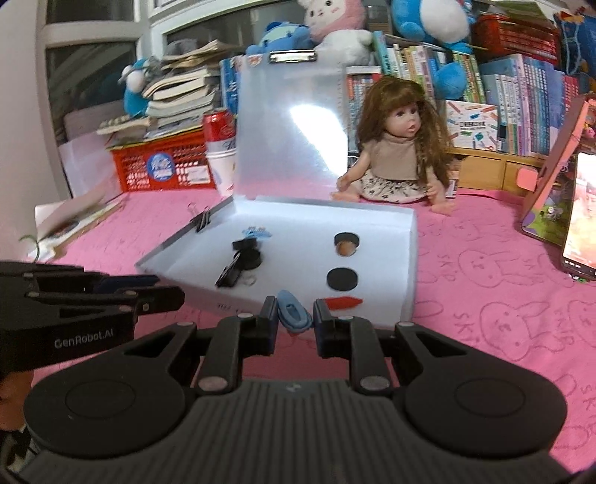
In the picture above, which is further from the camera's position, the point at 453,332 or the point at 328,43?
the point at 328,43

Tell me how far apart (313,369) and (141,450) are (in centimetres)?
18.5

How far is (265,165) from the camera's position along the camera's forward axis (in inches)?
20.97

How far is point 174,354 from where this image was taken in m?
0.07

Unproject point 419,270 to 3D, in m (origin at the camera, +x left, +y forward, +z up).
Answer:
(-0.145, 0.297, -0.039)

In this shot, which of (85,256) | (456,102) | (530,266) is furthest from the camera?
(456,102)

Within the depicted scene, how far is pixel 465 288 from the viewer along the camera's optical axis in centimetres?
25.8

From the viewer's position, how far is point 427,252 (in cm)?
32.8

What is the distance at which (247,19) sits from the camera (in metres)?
0.64

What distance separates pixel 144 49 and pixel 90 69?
225 millimetres

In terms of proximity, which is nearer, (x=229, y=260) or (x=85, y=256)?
(x=229, y=260)

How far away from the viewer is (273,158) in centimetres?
53.0

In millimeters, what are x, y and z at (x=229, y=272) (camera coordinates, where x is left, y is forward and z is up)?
(73, 304, -39)

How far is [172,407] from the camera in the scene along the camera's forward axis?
45 millimetres

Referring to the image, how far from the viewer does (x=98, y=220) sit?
20.57 inches

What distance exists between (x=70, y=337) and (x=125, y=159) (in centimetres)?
76.7

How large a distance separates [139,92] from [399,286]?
75.4 cm

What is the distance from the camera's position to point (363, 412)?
0.152 feet

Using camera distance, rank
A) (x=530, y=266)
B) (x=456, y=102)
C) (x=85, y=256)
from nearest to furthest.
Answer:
(x=530, y=266) → (x=85, y=256) → (x=456, y=102)

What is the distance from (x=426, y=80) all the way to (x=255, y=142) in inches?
15.31

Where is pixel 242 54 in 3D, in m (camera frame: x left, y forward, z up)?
(0.120, 0.537, 0.425)

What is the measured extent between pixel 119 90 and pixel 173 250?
2.327ft

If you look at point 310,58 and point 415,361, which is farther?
point 310,58
